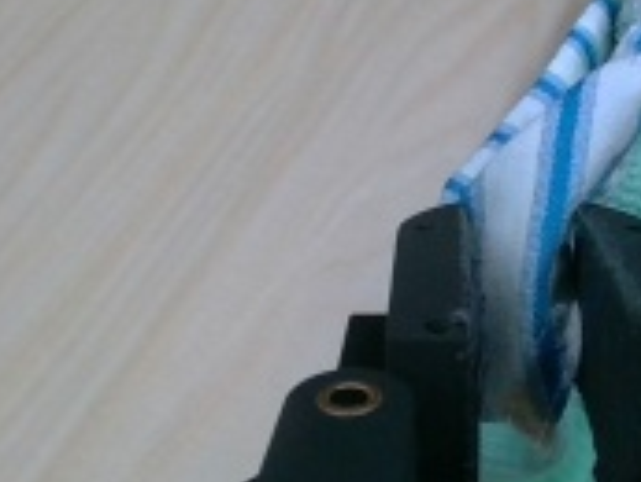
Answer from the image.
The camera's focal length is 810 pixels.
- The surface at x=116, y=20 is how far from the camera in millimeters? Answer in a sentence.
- The camera sees the surface at x=116, y=20 at a depth of 314 mm.
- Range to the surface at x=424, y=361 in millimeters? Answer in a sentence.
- From where the picture was taken, the surface at x=424, y=361 is about 74 mm away.
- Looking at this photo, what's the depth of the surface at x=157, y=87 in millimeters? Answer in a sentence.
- In camera coordinates, the surface at x=157, y=87 has a depth of 287 mm.
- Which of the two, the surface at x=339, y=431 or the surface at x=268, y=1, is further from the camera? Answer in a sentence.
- Comparing the surface at x=339, y=431 with the surface at x=268, y=1, the object at greater depth is the surface at x=268, y=1.
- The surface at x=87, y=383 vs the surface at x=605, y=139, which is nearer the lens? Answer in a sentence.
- Between the surface at x=87, y=383 and the surface at x=605, y=139, the lens is nearest to the surface at x=605, y=139.
